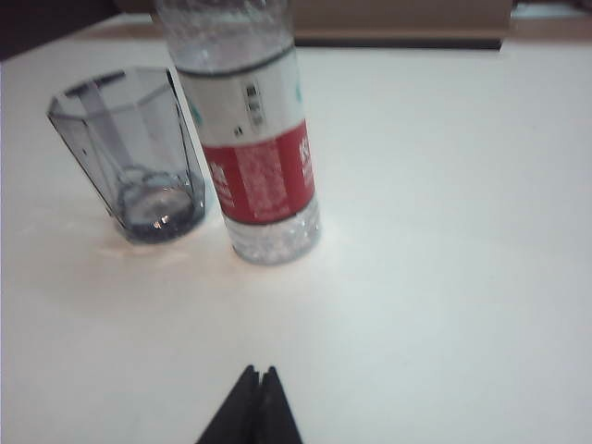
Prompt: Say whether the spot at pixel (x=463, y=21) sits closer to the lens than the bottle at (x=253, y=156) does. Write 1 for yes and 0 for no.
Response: 0

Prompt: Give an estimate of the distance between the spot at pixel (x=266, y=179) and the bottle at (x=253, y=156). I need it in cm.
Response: 1.6 cm

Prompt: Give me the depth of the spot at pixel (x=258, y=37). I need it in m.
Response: 0.192 m

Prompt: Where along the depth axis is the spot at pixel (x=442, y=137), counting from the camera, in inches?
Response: 14.6 in

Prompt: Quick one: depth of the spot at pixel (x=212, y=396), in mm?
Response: 208 mm

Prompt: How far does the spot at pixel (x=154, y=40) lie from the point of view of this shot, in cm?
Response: 78.3 cm

